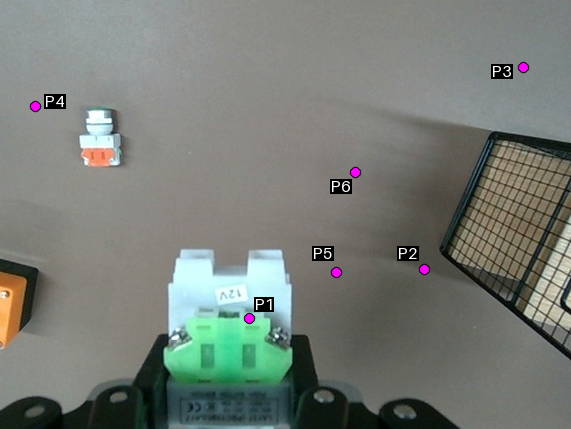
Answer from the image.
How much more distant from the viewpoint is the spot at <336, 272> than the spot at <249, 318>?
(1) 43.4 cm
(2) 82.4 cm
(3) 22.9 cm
(1) 43.4 cm
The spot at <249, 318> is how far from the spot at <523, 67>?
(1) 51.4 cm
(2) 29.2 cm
(1) 51.4 cm
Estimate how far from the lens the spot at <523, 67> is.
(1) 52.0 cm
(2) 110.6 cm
(1) 52.0 cm
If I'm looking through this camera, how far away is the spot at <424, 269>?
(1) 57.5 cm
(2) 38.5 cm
(1) 57.5 cm
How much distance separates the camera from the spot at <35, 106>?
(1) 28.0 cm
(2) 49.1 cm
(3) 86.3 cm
(2) 49.1 cm
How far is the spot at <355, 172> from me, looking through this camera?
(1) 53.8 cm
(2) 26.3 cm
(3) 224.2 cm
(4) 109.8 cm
(1) 53.8 cm
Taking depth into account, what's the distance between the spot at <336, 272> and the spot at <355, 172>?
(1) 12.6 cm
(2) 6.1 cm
(1) 12.6 cm
